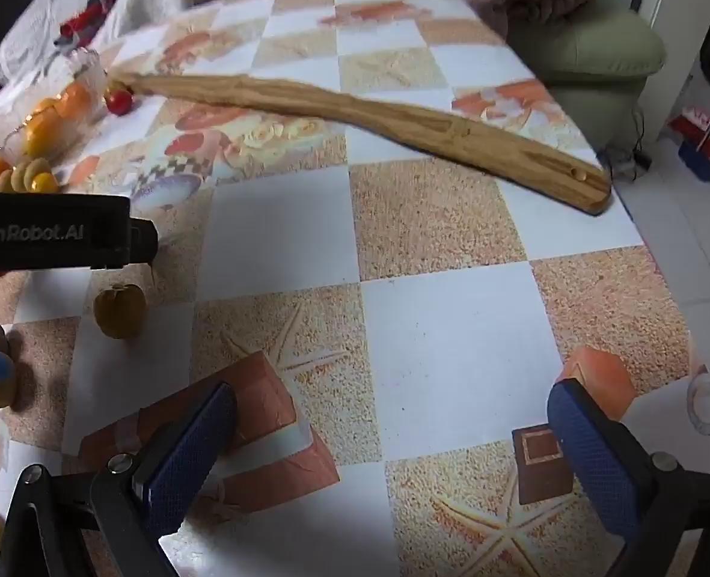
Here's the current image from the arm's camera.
Query: Which is the more faraway one, the surface at [424, 402] or the surface at [384, 207]?
Result: the surface at [384, 207]
Query: The surface at [589, 196] or the surface at [364, 403]: which one is farther away from the camera?
Result: the surface at [589, 196]
Query: How far do you reckon the surface at [384, 207] is from the surface at [589, 196]? Answer in centimeters.
Result: 9.7 cm
Query: How far would I have to move to get from the surface at [463, 112] to the surface at [168, 339] in a straight line? Answer in centimeters.
Result: 19.4 cm
Query: What's the straight distance from the surface at [424, 402] over to the surface at [364, 403]? Answer in centimeters.
Result: 1.9 cm
Query: From the camera, how far is the surface at [404, 252]? Answer in centimeters.
Result: 14.4 cm
Query: Can you tell how far the surface at [168, 339] is from the camera? Answer in centimeters.
Result: 13.1 cm
Query: How far into the scene is the surface at [463, 112], counting from the camera? Answer in centimeters.
Result: 19.4 cm
